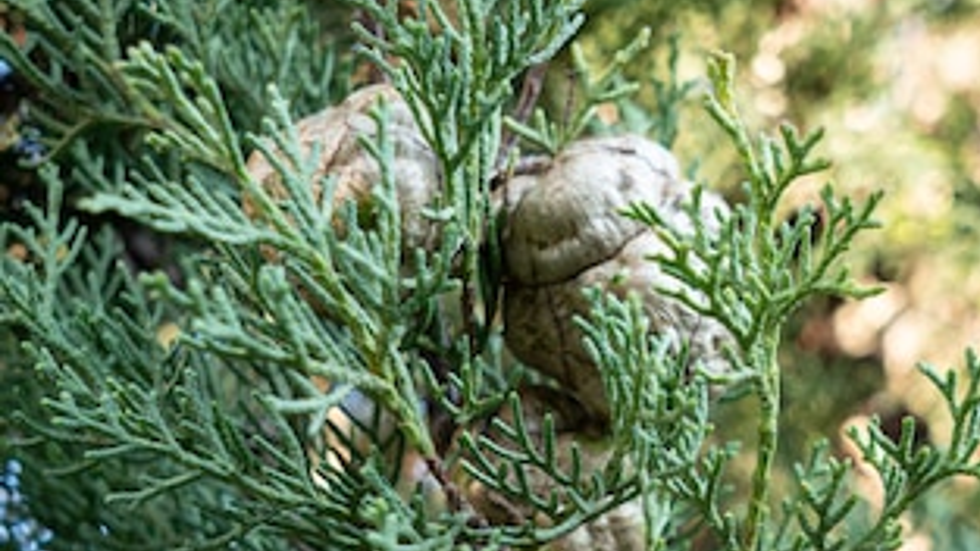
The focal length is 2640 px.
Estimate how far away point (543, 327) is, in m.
0.294
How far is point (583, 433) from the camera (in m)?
0.303
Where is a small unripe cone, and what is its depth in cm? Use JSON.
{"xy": [596, 258], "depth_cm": 28.8}
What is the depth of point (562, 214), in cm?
28.7
